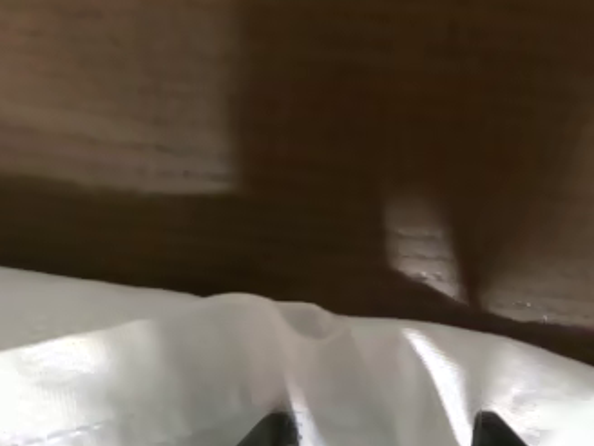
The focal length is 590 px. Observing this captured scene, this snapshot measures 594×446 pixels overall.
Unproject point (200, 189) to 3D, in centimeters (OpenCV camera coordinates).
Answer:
(-1.7, -0.6, 10.7)

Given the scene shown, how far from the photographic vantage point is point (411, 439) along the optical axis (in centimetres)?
10.7

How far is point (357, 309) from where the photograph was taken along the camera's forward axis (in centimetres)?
11.0

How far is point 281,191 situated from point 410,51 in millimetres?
32

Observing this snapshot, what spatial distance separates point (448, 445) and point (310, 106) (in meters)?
0.07

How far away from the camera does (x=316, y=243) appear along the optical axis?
0.11 m

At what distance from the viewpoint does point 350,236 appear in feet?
0.35

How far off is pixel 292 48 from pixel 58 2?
39mm

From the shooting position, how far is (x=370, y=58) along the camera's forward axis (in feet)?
0.31

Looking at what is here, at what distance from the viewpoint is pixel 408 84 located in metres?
0.10

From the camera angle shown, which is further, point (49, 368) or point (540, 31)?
point (49, 368)

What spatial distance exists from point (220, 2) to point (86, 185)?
0.133 ft

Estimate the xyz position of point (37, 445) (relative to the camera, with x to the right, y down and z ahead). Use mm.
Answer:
(-49, 42, 117)

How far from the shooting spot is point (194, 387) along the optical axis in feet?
0.36

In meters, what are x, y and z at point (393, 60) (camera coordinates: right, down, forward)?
(0.016, -0.026, 0.095)

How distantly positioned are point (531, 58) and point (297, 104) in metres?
0.04

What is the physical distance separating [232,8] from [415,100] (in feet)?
0.11

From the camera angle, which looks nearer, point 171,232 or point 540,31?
point 540,31

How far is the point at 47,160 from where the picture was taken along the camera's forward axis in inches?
4.34

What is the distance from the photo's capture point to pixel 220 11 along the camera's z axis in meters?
0.10
